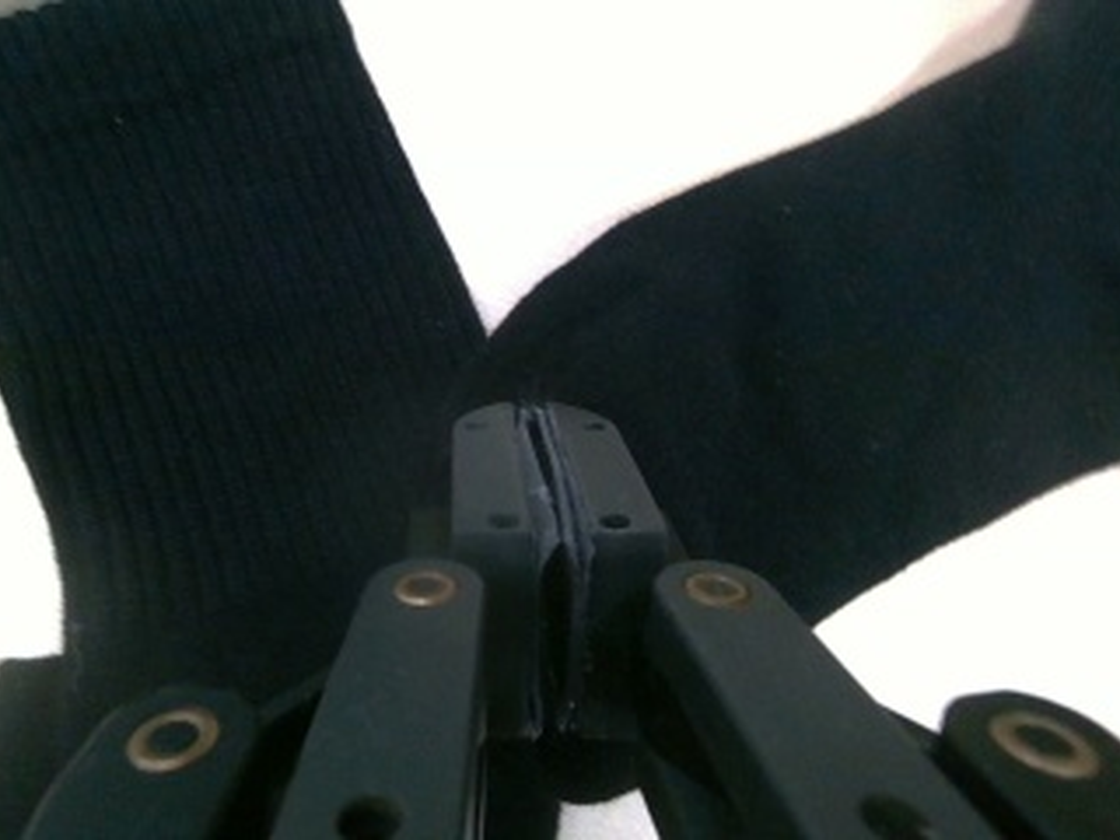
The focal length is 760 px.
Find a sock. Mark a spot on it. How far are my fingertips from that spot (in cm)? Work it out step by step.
Where the fingertips would meet: at (520, 470), depth ≈ 11.4 cm
Sock: at (873, 337), depth ≈ 13.1 cm
Forward = object depth − fingertip depth = 13.1 − 11.4 = 1.7 cm
Right of the fingertips ≈ 6.2 cm
Down from the fingertips ≈ -2.2 cm
Straight-line distance = √(forward² + right² + down²) = √(1.7² + 6.2² + (-2.2)²) = 6.8 cm
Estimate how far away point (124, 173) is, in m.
0.125
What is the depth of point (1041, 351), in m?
0.137
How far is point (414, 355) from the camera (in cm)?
11.4
